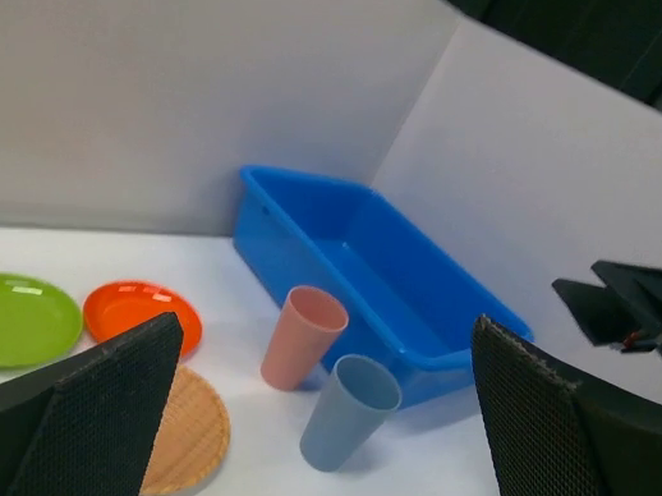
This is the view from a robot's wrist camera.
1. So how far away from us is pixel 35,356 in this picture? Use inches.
Roughly 21.2 inches.
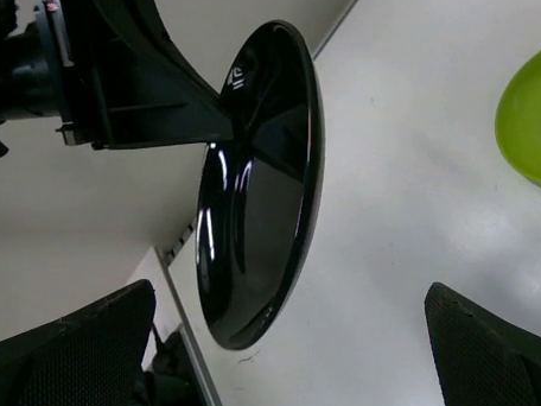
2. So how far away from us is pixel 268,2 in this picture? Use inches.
Roughly 27.4 inches.
